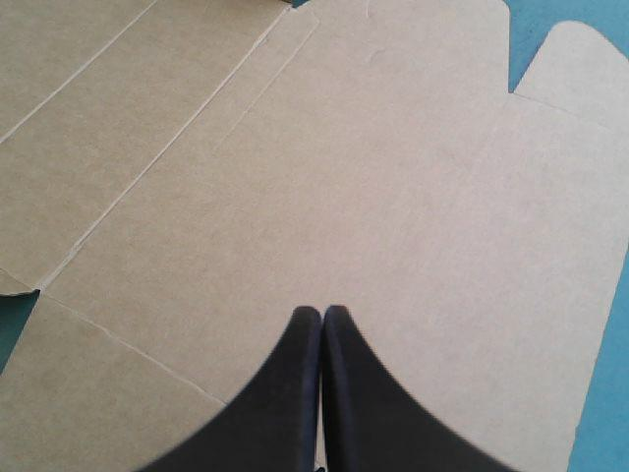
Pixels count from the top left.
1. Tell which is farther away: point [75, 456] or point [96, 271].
point [96, 271]
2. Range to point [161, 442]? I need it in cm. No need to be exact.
24 centimeters
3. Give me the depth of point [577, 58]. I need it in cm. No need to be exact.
37 centimeters
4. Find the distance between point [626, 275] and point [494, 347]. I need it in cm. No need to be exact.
9 centimeters
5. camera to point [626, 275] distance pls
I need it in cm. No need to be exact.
28 centimeters
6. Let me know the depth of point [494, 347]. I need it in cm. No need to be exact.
26 centimeters
